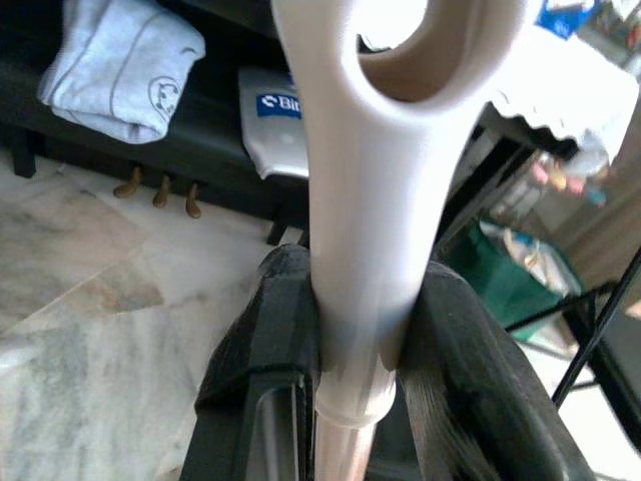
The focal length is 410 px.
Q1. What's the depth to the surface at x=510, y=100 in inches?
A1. 23.2 inches or so.

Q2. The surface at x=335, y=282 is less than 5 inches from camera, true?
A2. Yes

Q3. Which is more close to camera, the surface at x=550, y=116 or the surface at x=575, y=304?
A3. That's the surface at x=550, y=116.

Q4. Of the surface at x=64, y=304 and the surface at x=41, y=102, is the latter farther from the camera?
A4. No

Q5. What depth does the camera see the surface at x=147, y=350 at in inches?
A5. Roughly 30.9 inches from the viewpoint.

